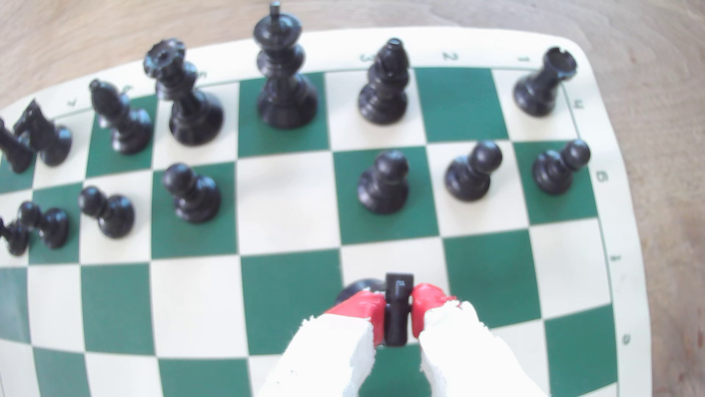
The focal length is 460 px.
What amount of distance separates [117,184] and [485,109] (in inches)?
6.32

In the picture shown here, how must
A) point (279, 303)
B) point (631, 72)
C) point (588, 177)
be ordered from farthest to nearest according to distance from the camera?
point (631, 72) > point (588, 177) > point (279, 303)

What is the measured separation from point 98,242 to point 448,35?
0.597 ft

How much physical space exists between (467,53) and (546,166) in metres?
0.06

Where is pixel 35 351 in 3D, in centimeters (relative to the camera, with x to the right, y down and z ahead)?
(-15.2, 6.6, 13.6)

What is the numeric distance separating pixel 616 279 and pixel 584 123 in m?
0.07

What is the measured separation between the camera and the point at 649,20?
226 mm

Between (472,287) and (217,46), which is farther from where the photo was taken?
(217,46)

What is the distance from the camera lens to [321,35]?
0.19 meters

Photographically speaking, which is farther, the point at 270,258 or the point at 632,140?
the point at 632,140

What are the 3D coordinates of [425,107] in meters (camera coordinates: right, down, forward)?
(0.023, -0.042, 0.184)

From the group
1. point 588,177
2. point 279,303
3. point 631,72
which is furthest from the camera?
point 631,72

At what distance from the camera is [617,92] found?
20.0cm

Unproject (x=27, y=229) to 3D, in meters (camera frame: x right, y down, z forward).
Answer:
(-0.161, 0.010, 0.150)

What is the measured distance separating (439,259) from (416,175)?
0.03m

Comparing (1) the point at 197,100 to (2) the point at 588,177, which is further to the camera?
(2) the point at 588,177

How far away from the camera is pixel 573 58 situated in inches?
6.30

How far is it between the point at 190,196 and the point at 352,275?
0.211ft

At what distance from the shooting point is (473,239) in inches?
6.63

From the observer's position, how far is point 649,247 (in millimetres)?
175

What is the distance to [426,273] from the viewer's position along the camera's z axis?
0.16 metres

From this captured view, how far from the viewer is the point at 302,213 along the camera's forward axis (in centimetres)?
16.6

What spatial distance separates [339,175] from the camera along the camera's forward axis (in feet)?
0.56
